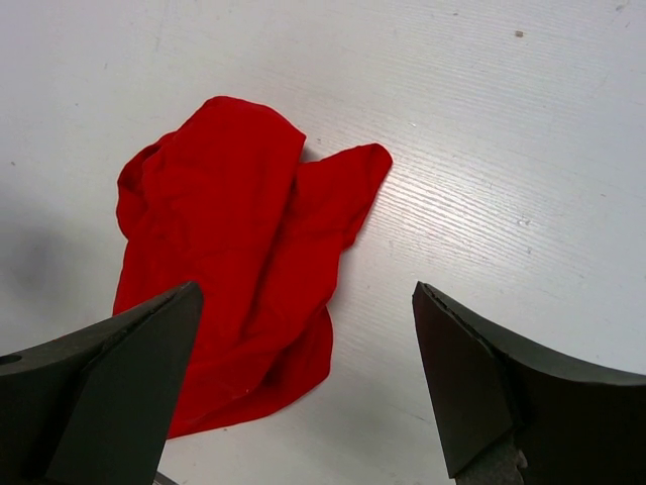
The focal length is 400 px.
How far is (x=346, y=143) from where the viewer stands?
35.0 centimetres

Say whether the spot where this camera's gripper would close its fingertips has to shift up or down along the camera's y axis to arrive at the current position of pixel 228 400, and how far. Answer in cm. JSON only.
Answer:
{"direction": "down", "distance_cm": 9.7}

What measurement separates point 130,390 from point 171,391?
2.7cm

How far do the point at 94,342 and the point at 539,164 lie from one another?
329mm

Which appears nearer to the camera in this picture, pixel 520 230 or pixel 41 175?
pixel 520 230

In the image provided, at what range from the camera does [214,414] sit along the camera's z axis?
1.128ft

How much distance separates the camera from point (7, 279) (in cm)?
42.8

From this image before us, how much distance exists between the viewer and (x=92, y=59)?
42.4 cm

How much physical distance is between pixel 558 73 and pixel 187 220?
31.7cm

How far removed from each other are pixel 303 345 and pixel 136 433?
0.230m

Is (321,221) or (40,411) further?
(321,221)

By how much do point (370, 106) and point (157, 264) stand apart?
0.234m

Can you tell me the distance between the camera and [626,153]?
298 mm

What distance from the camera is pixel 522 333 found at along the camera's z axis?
0.305 m

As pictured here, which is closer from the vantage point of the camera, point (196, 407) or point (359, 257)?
point (196, 407)

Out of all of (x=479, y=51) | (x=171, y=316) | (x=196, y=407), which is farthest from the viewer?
(x=479, y=51)

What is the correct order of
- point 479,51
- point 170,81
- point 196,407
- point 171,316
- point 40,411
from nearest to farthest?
1. point 40,411
2. point 171,316
3. point 196,407
4. point 479,51
5. point 170,81

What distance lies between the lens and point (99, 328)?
0.313 feet

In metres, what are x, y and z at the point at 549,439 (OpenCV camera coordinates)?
(0.036, 0.030, 0.062)

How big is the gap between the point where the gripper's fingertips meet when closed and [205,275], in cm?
17.5

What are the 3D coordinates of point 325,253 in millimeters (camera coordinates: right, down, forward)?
(2, 3, 308)

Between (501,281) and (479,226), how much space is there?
0.046m

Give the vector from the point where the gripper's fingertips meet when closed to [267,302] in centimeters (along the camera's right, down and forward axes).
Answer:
(-3.4, 2.2, 13.6)

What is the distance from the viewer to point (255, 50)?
1.242 feet

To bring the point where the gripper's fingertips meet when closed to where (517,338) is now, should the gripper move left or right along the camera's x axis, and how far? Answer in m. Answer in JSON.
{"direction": "right", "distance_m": 0.052}

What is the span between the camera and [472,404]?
92 mm

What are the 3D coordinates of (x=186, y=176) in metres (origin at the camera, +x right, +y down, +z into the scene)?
(-0.108, -0.057, 0.310)
